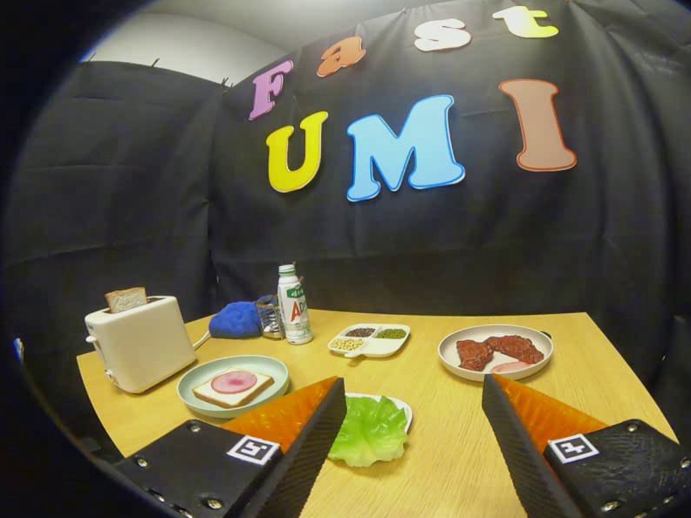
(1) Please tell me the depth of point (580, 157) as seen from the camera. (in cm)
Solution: 39 centimeters
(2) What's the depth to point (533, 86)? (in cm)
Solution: 41 centimeters
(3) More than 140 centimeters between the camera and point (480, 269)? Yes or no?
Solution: No
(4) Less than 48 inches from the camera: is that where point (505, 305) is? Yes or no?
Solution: Yes
